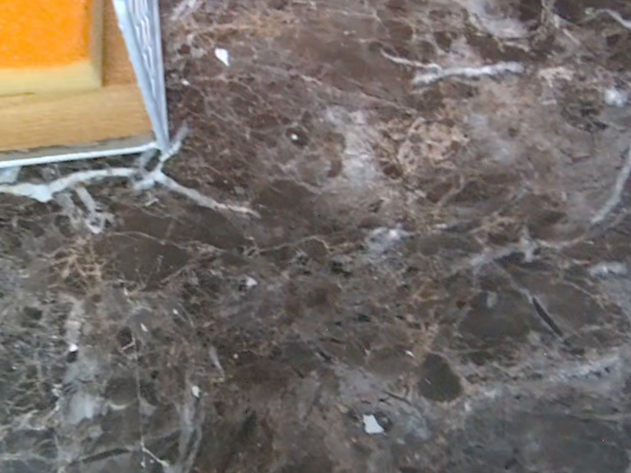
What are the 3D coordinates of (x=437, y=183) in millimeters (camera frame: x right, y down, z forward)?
(48, -19, 228)

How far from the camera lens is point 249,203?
213 mm

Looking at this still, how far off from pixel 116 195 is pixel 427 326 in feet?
0.44

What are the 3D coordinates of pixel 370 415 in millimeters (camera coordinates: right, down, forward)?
(19, 63, 194)

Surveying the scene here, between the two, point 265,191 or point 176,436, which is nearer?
point 176,436

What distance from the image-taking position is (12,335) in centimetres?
18.1

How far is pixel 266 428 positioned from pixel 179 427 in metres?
0.03

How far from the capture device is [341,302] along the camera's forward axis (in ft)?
0.68

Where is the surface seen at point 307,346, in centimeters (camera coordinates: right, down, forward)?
(-0.5, 4.0, 19.8)

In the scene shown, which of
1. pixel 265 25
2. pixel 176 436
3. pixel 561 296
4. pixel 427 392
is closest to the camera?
pixel 176 436

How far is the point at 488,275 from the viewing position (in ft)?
0.72

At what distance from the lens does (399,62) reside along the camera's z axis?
0.24 m

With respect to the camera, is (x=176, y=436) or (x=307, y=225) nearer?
(x=176, y=436)

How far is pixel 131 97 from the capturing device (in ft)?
0.67

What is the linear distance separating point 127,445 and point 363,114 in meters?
0.16

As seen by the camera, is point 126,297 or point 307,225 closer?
point 126,297

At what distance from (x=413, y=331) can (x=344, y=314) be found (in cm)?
2.7

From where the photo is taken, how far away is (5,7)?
188 mm

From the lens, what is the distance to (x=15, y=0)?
0.622 feet

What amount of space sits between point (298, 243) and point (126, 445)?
9.9 centimetres

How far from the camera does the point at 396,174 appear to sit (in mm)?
227

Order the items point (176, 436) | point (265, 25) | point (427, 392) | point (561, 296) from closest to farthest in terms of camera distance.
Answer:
point (176, 436) → point (427, 392) → point (561, 296) → point (265, 25)

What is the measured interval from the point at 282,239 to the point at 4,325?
114 mm
